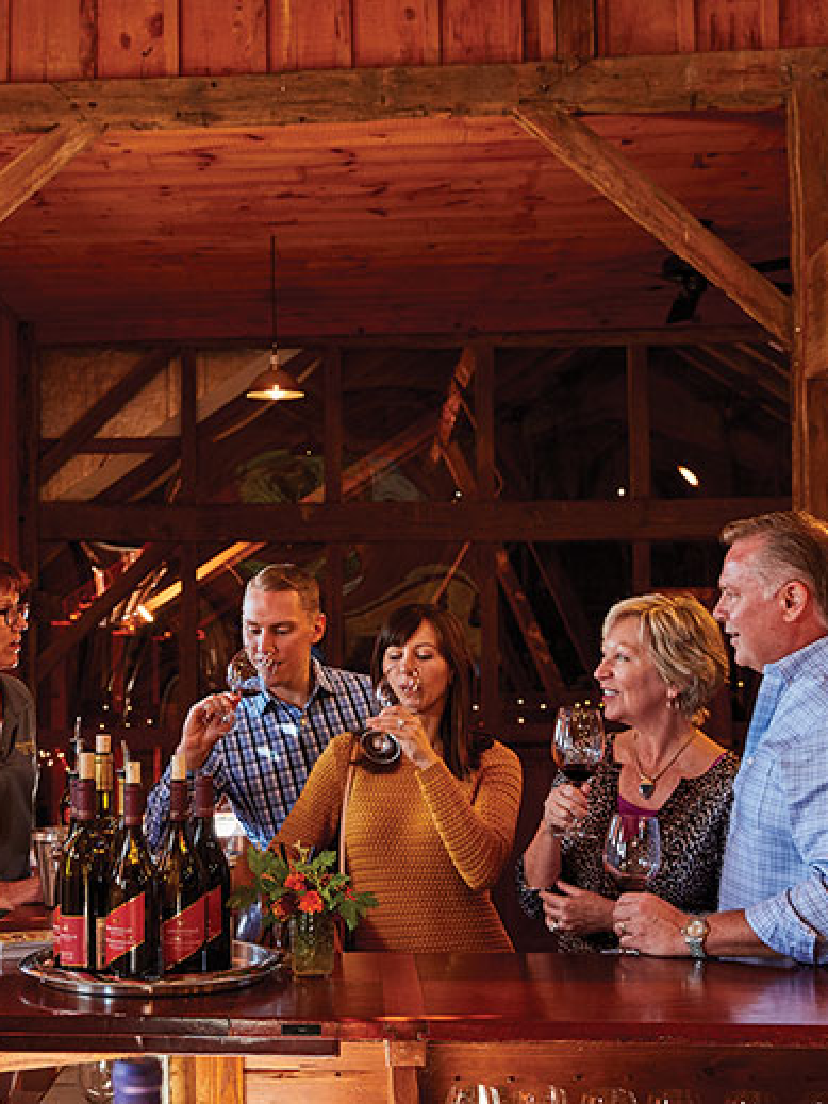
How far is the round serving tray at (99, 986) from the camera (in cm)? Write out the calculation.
Edge pixels: (19, 973), (282, 963)
Real size ~ 40.2 cm
Apparent size = sqrt((282 - 19)**2 + (973 - 963)**2) = 263 px
Focal length ~ 1530 px
Distance from the camera = focal length * real size / apparent size = 1530 * 40.2 / 263 = 233.9 cm
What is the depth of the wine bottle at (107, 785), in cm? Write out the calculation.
Edge pixels: (103, 732), (107, 836)
Real size ~ 18.0 cm
Apparent size = sqrt((107 - 103)**2 + (836 - 732)**2) = 104 px
Distance from the camera = focal length * real size / apparent size = 1530 * 18.0 / 104 = 264.8 cm
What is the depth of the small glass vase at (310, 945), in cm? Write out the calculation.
Edge pixels: (313, 913), (313, 978)
Real size ~ 10.4 cm
Apparent size = 978 - 913 = 65 px
Distance from the camera = focal length * real size / apparent size = 1530 * 10.4 / 65 = 244.8 cm
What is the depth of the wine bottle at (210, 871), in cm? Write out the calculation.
Edge pixels: (203, 771), (222, 971)
Real size ~ 32.0 cm
Apparent size = sqrt((222 - 203)**2 + (971 - 771)**2) = 201 px
Distance from the camera = focal length * real size / apparent size = 1530 * 32.0 / 201 = 243.6 cm
